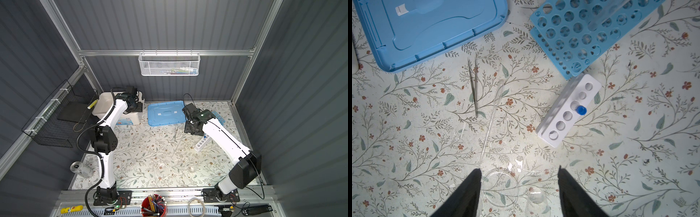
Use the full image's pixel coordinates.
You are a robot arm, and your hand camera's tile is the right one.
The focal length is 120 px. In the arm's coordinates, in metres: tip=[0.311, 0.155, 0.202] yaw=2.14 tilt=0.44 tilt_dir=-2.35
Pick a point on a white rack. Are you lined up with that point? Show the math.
White rack: at (568, 110)
Where the gripper would land: (526, 125)
Error right in the picture ≈ 0.080 m
Error up in the picture ≈ 0.036 m
Picture right, in the arm's axes = (cos(yaw), sin(yaw)) = (cos(2.14), sin(2.14)) = (-0.539, 0.842)
Picture up, in the arm's axes = (-sin(yaw), cos(yaw)) = (-0.842, -0.539)
Move = error right * picture right + error up * picture up = 0.080 * (-0.539, 0.842) + 0.036 * (-0.842, -0.539) = (-0.073, 0.048) m
Target = tip + move = (0.311, 0.155) + (-0.073, 0.048) = (0.238, 0.203) m
Length of the move = sqrt((-0.073)^2 + 0.048^2) = 0.087 m
Lined up (within 0.02 m)? 0.087 >= 0.02, so no
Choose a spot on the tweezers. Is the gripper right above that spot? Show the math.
Tweezers: at (473, 90)
Where the gripper would land: (526, 125)
Error right in the picture ≈ -0.126 m
Error up in the picture ≈ 0.077 m
Picture right, in the arm's axes = (cos(yaw), sin(yaw)) = (cos(2.14), sin(2.14)) = (-0.539, 0.842)
Picture up, in the arm's axes = (-sin(yaw), cos(yaw)) = (-0.842, -0.539)
Move = error right * picture right + error up * picture up = -0.126 * (-0.539, 0.842) + 0.077 * (-0.842, -0.539) = (0.003, -0.148) m
Target = tip + move = (0.311, 0.155) + (0.003, -0.148) = (0.314, 0.007) m
Length of the move = sqrt(0.003^2 + (-0.148)^2) = 0.148 m
Lined up (within 0.02 m)? 0.148 >= 0.02, so no
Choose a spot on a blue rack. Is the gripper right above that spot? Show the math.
Blue rack: at (587, 34)
Where the gripper would land: (526, 125)
Error right in the picture ≈ 0.106 m
Error up in the picture ≈ 0.160 m
Picture right, in the arm's axes = (cos(yaw), sin(yaw)) = (cos(2.14), sin(2.14)) = (-0.539, 0.842)
Picture up, in the arm's axes = (-sin(yaw), cos(yaw)) = (-0.842, -0.539)
Move = error right * picture right + error up * picture up = 0.106 * (-0.539, 0.842) + 0.160 * (-0.842, -0.539) = (-0.192, 0.003) m
Target = tip + move = (0.311, 0.155) + (-0.192, 0.003) = (0.119, 0.158) m
Length of the move = sqrt((-0.192)^2 + 0.003^2) = 0.192 m
Lined up (within 0.02 m)? 0.192 >= 0.02, so no
